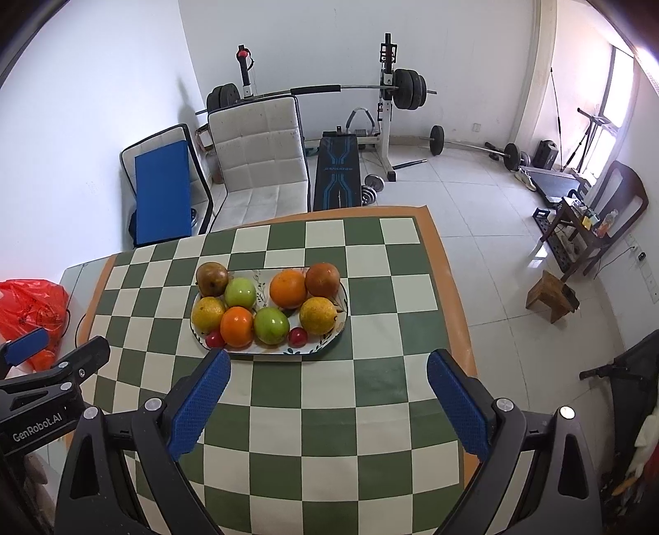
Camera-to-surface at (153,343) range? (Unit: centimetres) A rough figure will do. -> Looks like 41cm.
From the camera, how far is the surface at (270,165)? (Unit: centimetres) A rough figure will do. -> Roughly 104cm from the viewpoint.
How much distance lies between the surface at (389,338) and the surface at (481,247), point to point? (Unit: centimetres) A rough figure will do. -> About 136cm, straight-line.
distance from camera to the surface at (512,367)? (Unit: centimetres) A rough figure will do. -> 97cm, roughly.
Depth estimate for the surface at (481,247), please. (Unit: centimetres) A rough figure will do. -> 139cm.
